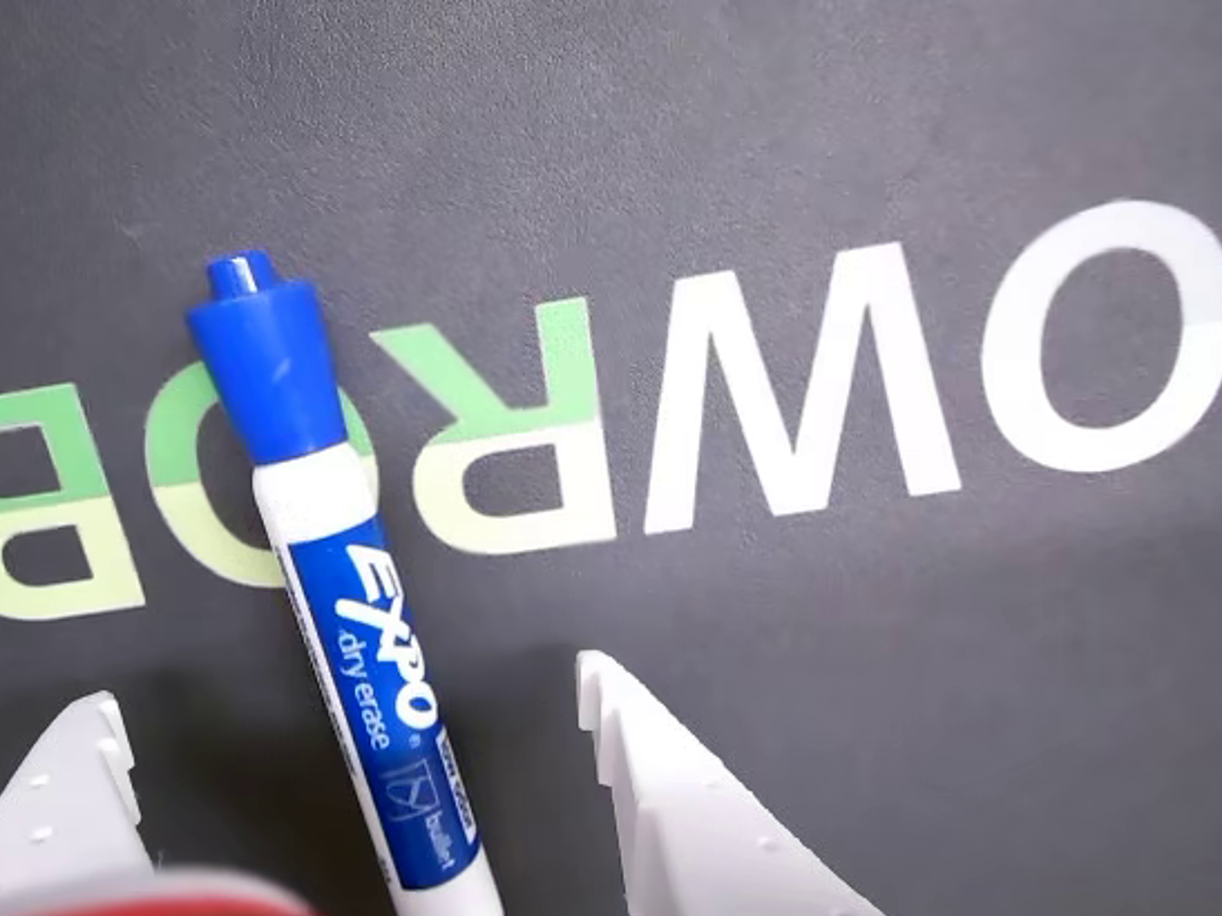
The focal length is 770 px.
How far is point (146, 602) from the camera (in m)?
0.14
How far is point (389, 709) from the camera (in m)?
0.12
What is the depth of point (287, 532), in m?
0.11
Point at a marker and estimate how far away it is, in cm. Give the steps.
Pixel: (356, 631)
Endpoints: (302, 625), (403, 591)
Apparent size = √((403 - 302)² + (625 - 591)²) = 107 px
Physical size ≈ 1.6 cm
Distance from the camera = focal length × physical size / apparent size = 770 × 1.6 / 107 = 11.5 cm
